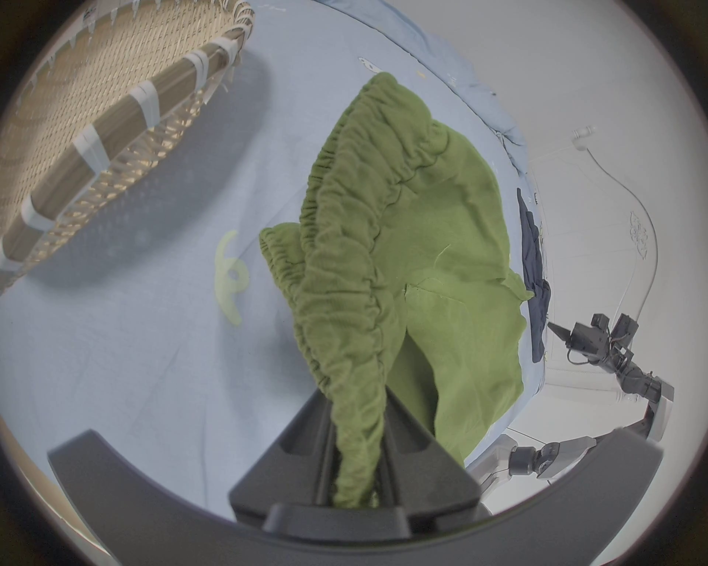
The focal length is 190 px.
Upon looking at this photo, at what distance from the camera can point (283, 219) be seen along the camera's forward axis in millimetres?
123

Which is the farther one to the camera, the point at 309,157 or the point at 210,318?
the point at 309,157

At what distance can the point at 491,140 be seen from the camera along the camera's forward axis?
0.452 meters

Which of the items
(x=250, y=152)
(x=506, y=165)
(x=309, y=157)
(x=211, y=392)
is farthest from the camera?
(x=506, y=165)

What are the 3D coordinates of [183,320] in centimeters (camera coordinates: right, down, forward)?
(-10.0, 2.2, 8.7)

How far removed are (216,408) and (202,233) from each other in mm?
110

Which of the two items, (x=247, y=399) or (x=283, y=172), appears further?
(x=283, y=172)

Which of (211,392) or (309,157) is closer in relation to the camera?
(211,392)

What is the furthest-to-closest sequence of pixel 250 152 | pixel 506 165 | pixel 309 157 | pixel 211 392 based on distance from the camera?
pixel 506 165
pixel 309 157
pixel 250 152
pixel 211 392

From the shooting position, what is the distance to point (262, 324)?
112 millimetres

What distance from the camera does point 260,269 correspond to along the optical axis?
0.373ft

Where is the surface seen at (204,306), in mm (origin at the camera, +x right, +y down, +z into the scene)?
(-88, 14, 95)

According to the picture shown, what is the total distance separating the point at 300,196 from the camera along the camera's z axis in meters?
0.130

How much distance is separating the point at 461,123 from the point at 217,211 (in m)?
0.510

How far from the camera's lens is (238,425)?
3.76 inches

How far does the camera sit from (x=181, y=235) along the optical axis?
0.089 meters

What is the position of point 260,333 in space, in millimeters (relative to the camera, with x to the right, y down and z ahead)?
(-59, 32, 111)

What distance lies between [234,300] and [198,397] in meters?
0.068

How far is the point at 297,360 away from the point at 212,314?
6.2cm

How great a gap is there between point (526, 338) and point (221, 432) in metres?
0.685

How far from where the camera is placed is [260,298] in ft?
0.370

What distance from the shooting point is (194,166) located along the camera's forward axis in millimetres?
91

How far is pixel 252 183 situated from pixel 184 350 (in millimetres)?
115
